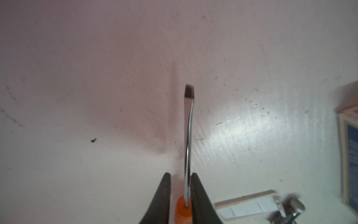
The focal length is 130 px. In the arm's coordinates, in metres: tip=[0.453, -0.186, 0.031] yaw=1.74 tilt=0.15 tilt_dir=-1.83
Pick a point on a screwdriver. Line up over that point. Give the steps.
Screwdriver: pixel (189, 135)
Going straight down, the gripper lands at: (181, 162)
Offset right in the picture ≈ 0.006 m
Offset up in the picture ≈ 0.028 m
Picture right, in the arm's axes = (cos(yaw), sin(yaw)) = (cos(1.74), sin(1.74)) = (-0.168, 0.986)
Picture up, in the arm's axes = (-sin(yaw), cos(yaw)) = (-0.986, -0.168)
Move = offset right × picture right + offset up × picture up = 0.006 × (-0.168, 0.986) + 0.028 × (-0.986, -0.168) = (-0.029, 0.001) m
Goal = tip + move = (0.453, -0.186) + (-0.029, 0.001) = (0.424, -0.185) m
Distance to move = √((-0.029)² + 0.001²) = 0.029 m
Lined up already (within 0.02 m)? 0.029 ≥ 0.02, so no
